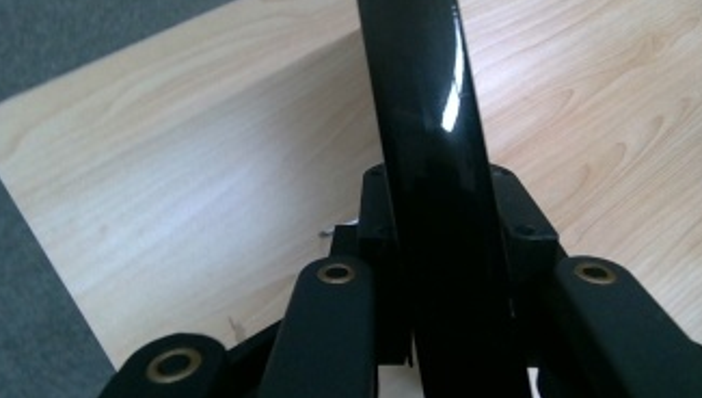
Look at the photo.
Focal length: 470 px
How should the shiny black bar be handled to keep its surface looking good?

Hold it gently and avoid scratching it.

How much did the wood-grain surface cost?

Can't tell from the photo.

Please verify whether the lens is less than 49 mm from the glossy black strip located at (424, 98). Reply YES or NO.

NO

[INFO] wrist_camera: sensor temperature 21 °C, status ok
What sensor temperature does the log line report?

The log line reports a sensor temperature of 21 °C.

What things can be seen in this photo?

There is a glossy black bar, black gripper parts with brass-coloured rings, a light wood-grain surface and a grey floor.

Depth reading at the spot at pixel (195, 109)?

336 mm

